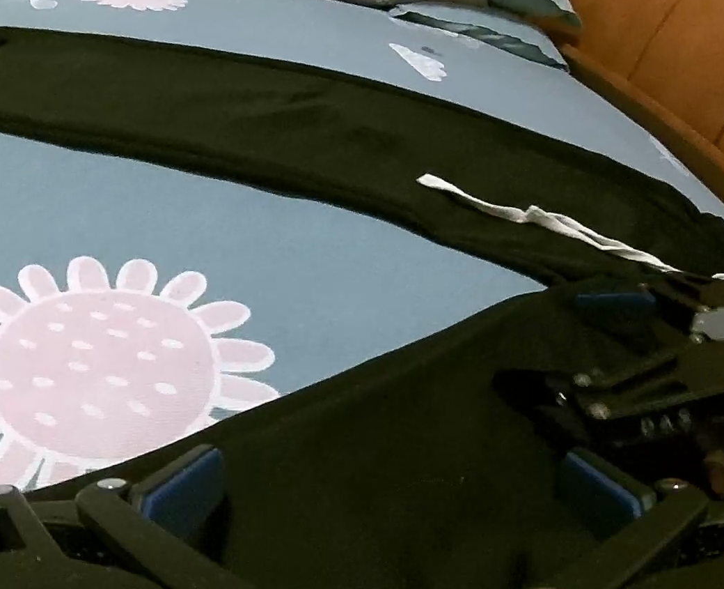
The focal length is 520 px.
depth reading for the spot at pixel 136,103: 33.5 centimeters
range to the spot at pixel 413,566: 16.0 centimeters
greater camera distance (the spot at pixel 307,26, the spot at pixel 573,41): the spot at pixel 573,41
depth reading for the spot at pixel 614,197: 46.3 centimeters
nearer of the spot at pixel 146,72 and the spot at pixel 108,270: the spot at pixel 108,270
